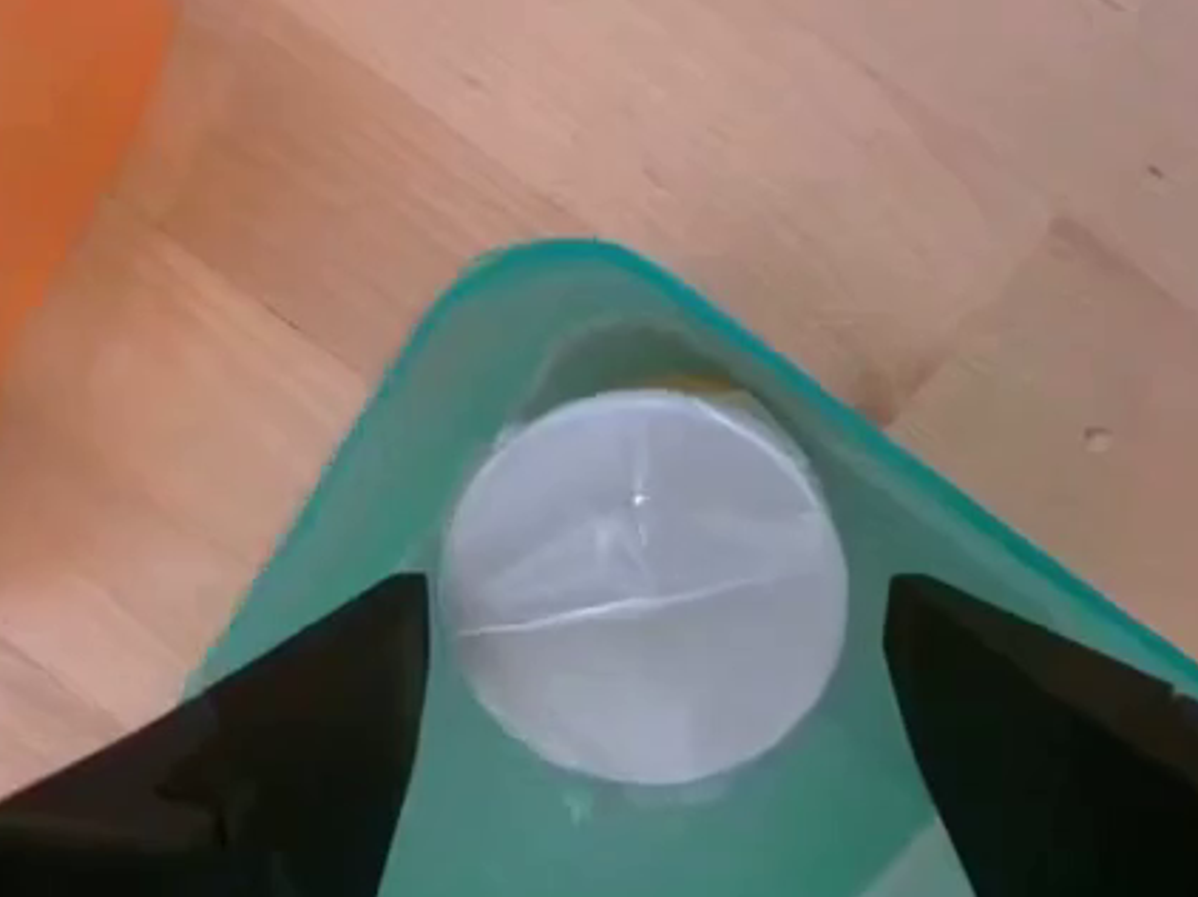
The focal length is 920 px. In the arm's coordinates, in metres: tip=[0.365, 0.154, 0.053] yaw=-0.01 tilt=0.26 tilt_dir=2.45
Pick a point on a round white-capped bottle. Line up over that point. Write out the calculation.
Round white-capped bottle: at (651, 594)
Spot straight below the gripper: (679, 604)
Gap right in the picture ≈ -0.002 m
Gap up in the picture ≈ 0.004 m
Picture right, in the arm's axes = (cos(yaw), sin(yaw)) = (cos(-0.01), sin(-0.01)) = (1.000, -0.010)
Picture up, in the arm's axes = (-sin(yaw), cos(yaw)) = (0.010, 1.000)
Move = gap right × picture right + gap up × picture up = -0.002 × (1.000, -0.010) + 0.004 × (0.010, 1.000) = (-0.002, 0.004) m
Target = tip + move = (0.365, 0.154) + (-0.002, 0.004) = (0.363, 0.158) m
Length of the move = √((-0.002)² + 0.004²) = 0.004 m
Lined up before the move (within 0.02 m)? 0.004 < 0.02, so yes
